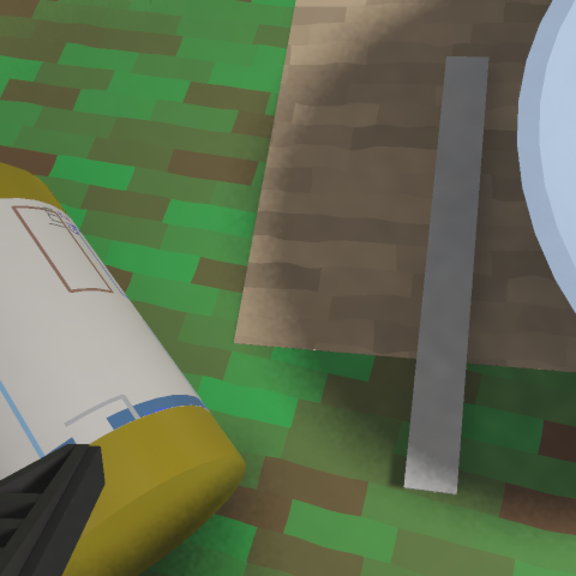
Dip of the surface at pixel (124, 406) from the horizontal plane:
41 deg
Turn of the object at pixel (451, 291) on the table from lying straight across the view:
81 deg
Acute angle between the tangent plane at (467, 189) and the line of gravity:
90 deg
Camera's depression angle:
66 deg
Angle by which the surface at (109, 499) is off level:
15 deg
